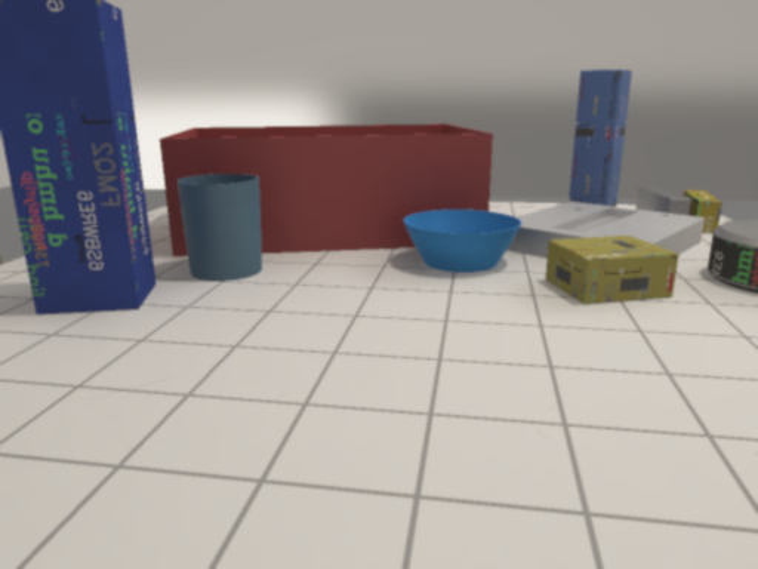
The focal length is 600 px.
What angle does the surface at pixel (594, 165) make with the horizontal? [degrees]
90
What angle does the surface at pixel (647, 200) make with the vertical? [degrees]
1
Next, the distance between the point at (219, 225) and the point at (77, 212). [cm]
9.0
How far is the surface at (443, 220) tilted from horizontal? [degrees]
65
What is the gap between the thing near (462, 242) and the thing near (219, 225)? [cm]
10.6
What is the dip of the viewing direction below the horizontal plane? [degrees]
18
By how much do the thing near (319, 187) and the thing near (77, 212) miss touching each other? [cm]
7.5
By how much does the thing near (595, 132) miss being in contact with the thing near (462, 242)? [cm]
15.6
